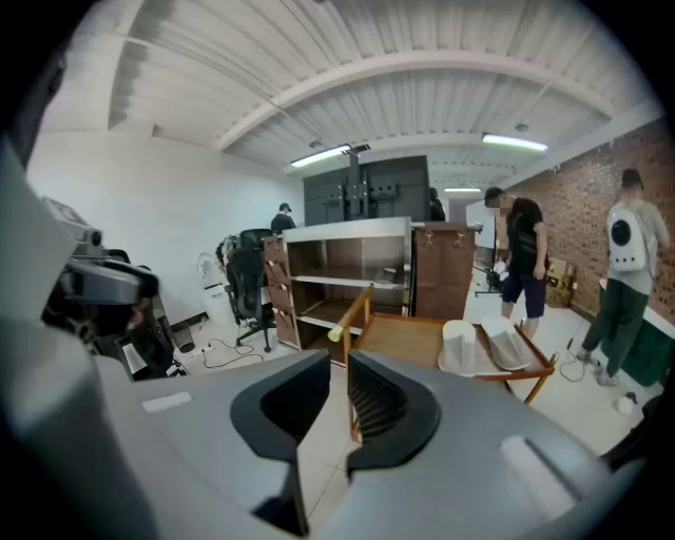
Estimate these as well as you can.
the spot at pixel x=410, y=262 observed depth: 2.2 ft
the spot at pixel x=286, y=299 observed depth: 3.6 ft
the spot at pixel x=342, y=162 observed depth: 10.5 ft
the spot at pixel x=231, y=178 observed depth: 7.4 ft
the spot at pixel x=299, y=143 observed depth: 8.2 ft
